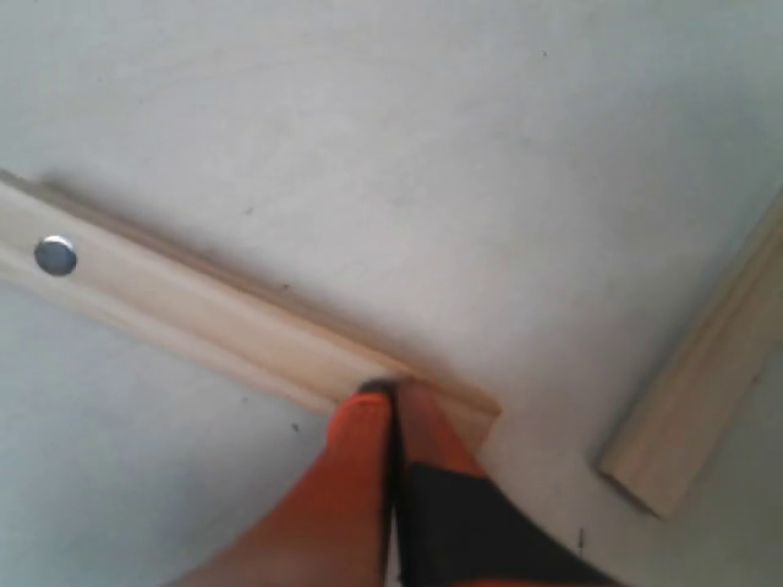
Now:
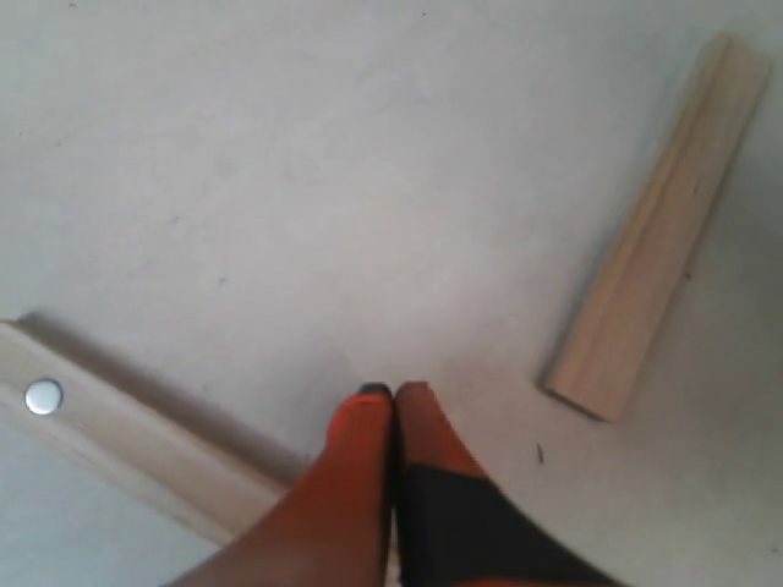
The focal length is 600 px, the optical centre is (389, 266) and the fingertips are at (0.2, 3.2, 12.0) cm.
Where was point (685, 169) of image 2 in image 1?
[774, 271]
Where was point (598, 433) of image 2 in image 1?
[645, 527]
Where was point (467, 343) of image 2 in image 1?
[526, 403]
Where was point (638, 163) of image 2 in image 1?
[727, 253]
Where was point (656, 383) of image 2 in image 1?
[710, 485]
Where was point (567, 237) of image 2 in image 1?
[645, 311]
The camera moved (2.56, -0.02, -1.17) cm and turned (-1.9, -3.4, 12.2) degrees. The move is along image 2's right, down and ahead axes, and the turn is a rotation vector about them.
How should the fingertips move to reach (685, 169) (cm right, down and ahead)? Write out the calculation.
Same point in image 1: (774, 271)
Lens distortion: small
Without the rotation = (774, 271) rotated by (1.9, 3.4, -12.2) degrees = (817, 162)
Disparity in x = 817 − 685 = 132 px
Pixels from centre = 817 − 389 = 428 px
Depth = (focal length × move right − pixels from centre × move ahead) / disparity = (600 × 2.56 − 428 × (-1.17)) / 132 = (1536 − (-500.76)) / 132 = 2036.76 / 132 = 15.4 cm
Right of the camera = (x − centre x) × depth / focal length = (685 − 389) × 15.4 / 600 = 7.6 cm
Down from the camera = (y − centre y) × depth / focal length = (169 − 266) × 15.4 / 600 = -2.5 cm
Offset = (right, down, depth) − fingertips = (7.6, -2.5, 15.4) − (0.2, 3.2, 12.0) = (7.4, -5.7, 3.4) cm
Between the fingers? no
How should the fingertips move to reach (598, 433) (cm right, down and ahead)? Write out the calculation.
Same point in image 1: (645, 527)
Lens distortion: small
Without the rotation = (645, 527) rotated by (1.9, 3.4, -12.2) degrees = (733, 447)
Disparity in x = 733 − 598 = 135 px
Pixels from centre = 733 − 389 = 344 px
Depth = (focal length × move right − pixels from centre × move ahead) / disparity = (600 × 2.56 − 344 × (-1.17)) / 135 = (1536 − (-402.48)) / 135 = 1938.48 / 135 = 14.4 cm
Right of the camera = (x − centre x) × depth / focal length = (598 − 389) × 14.4 / 600 = 5.0 cm
Down from the camera = (y − centre y) × depth / focal length = (433 − 266) × 14.4 / 600 = 4.0 cm
Offset = (right, down, depth) − fingertips = (5.0, 4.0, 14.4) − (0.2, 3.2, 12.0) = (4.8, 0.8, 2.4) cm
Between the fingers? no
